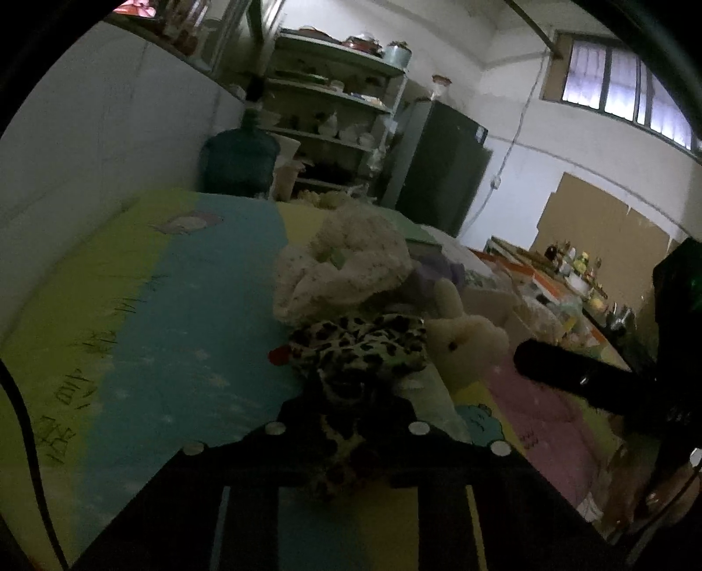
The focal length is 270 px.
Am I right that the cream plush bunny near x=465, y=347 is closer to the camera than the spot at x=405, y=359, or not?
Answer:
no
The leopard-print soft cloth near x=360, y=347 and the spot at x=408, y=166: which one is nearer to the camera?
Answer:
leopard-print soft cloth near x=360, y=347
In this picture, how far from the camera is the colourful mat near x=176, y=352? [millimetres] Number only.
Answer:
134
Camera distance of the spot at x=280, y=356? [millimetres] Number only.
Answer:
158
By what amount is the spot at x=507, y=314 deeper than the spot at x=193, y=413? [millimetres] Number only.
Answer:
129
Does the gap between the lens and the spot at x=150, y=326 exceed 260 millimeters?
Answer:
no
